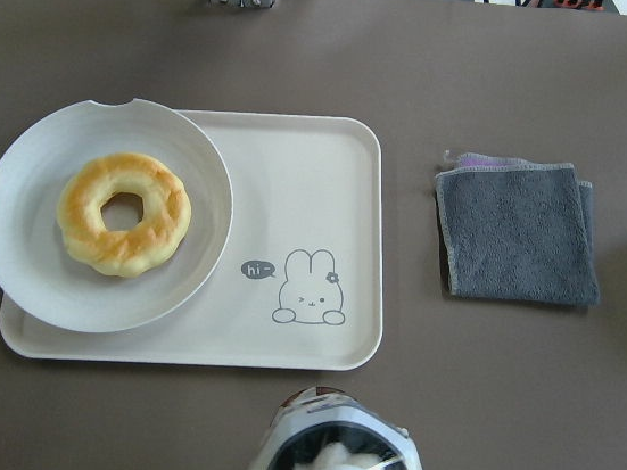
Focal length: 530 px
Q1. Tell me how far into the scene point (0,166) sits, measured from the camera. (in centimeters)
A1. Looks like 42.1 cm.

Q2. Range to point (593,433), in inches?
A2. That's 16.5 in.

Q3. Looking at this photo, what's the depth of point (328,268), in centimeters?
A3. About 44.7 cm from the camera.

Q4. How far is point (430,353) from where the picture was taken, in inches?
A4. Roughly 17.0 in from the viewpoint.

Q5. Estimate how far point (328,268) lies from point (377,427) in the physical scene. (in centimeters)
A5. Estimated: 26.2 cm.

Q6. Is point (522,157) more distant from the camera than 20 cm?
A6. yep

